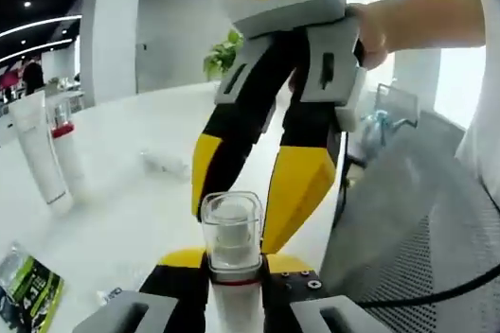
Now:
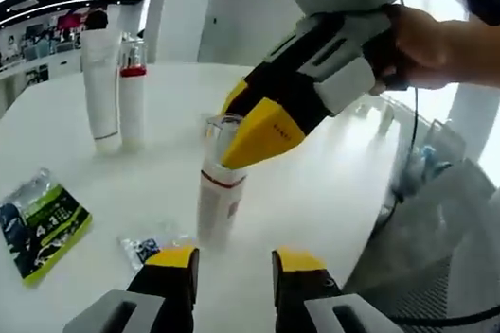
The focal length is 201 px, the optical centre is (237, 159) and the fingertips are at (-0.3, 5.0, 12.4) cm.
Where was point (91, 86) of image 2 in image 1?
[30, 154]
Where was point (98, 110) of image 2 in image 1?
[42, 175]
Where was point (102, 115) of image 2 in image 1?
[47, 179]
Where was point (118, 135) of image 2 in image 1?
[67, 194]
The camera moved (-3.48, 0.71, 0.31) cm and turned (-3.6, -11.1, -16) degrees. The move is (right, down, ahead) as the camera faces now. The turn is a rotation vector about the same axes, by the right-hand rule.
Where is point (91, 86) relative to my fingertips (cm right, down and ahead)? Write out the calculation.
Same point in image 1: (30, 154)
Lens distortion: too large to triangulate
Estimated depth ≈ 19.4 cm
Right of the camera ≈ -18.7 cm
Down from the camera ≈ -9.4 cm
Offset = (right, down, depth) - fingertips = (-18.7, -9.4, 19.4) - (-0.3, 5.0, 12.4) = (-18.4, -14.4, 7.0) cm
Between the fingers? no
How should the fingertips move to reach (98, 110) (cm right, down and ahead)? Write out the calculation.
Same point in image 1: (42, 175)
Lens distortion: too large to triangulate
Estimated depth ≈ 21.7 cm
Right of the camera ≈ -18.8 cm
Down from the camera ≈ -6.7 cm
Offset = (right, down, depth) - fingertips = (-18.8, -6.7, 21.7) - (-0.3, 5.0, 12.4) = (-18.5, -11.7, 9.3) cm
Between the fingers? no
